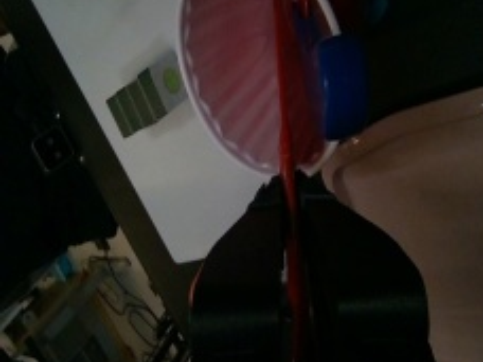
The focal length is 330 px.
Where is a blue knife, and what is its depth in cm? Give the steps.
Location: (333, 75)
Edges: (323, 89), (366, 85)
Span in the image = √((366 − 323)² + (89 − 85)²) = 43 px
Actual span ≈ 1.5 cm
Depth = focal length × actual span ÷ span in the image = 330 × 1.5 ÷ 43 = 11.5 cm
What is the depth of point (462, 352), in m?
0.314
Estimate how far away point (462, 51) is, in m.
0.224
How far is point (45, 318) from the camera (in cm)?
216.6
